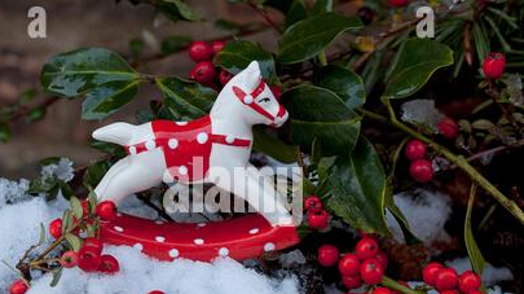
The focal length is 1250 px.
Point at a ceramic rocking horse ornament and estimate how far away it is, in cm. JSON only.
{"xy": [199, 165], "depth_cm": 46.0}
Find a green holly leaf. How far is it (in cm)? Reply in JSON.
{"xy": [92, 79], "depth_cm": 49.5}
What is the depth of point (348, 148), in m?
0.469
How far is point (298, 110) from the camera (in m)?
0.480
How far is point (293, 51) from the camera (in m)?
0.489
